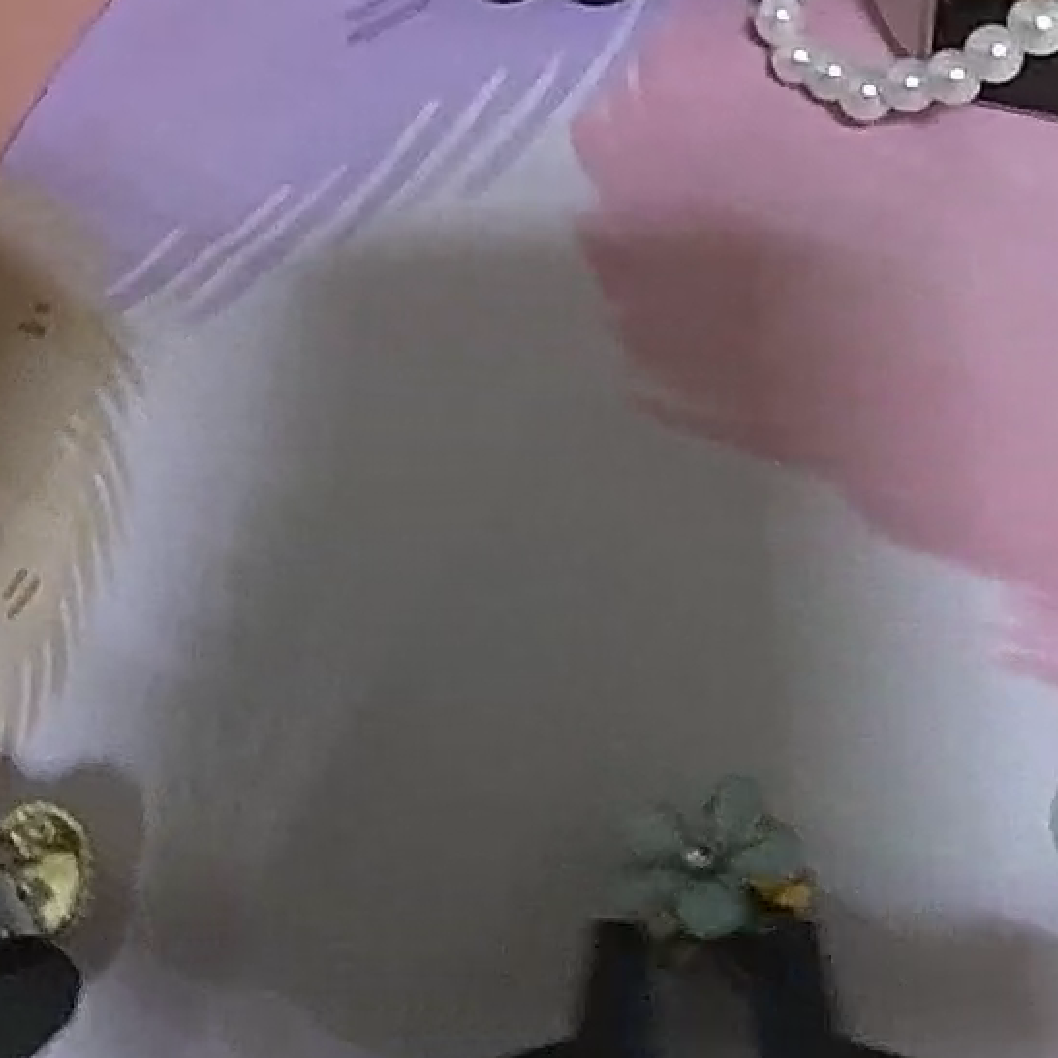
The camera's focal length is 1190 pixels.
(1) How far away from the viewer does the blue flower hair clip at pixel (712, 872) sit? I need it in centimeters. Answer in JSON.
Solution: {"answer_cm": 12.9}
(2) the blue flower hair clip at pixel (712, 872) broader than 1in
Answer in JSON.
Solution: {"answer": false}
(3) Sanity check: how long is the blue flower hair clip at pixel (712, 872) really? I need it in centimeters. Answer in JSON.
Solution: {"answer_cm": 2.1}
